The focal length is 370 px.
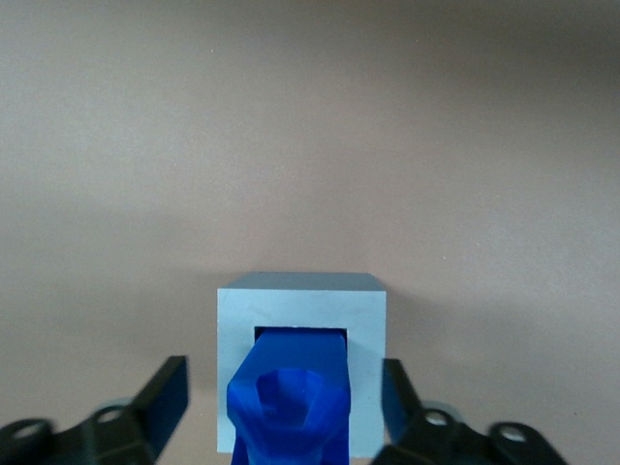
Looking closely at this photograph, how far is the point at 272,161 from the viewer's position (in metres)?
0.274

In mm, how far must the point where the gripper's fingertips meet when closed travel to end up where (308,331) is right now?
45

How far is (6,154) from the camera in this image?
10.97 inches

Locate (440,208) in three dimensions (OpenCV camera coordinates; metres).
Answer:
(0.091, -0.018, 0.271)

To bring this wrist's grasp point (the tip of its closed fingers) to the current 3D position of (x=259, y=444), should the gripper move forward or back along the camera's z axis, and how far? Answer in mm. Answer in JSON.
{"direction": "back", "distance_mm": 33}

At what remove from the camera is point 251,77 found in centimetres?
27.3

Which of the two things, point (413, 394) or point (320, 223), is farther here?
point (320, 223)

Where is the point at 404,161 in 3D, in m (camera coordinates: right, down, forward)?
(0.065, -0.052, 0.271)

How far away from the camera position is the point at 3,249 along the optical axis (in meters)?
0.280

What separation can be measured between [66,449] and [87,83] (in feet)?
0.881

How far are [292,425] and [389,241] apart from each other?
0.552 feet

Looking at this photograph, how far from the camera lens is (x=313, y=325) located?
19.7 centimetres

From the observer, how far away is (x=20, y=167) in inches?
10.97

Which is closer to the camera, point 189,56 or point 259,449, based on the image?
point 259,449

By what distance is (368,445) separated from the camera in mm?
197

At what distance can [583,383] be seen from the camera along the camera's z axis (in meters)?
0.270

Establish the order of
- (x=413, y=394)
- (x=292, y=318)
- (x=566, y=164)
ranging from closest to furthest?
(x=413, y=394) → (x=292, y=318) → (x=566, y=164)

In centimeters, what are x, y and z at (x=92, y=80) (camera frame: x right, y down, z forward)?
(-16.6, -11.4, 27.6)

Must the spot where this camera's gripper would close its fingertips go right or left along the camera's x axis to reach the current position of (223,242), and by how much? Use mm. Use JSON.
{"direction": "left", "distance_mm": 58}

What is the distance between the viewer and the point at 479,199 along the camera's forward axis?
270mm

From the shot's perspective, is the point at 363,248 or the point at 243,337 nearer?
the point at 243,337

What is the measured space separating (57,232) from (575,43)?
406 mm

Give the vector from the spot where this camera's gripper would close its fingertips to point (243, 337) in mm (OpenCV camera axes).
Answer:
(-28, 2, 43)

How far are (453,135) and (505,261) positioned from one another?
0.325 feet

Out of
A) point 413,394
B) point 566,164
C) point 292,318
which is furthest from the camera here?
point 566,164

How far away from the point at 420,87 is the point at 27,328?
0.345 m

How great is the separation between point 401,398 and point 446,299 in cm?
17.7
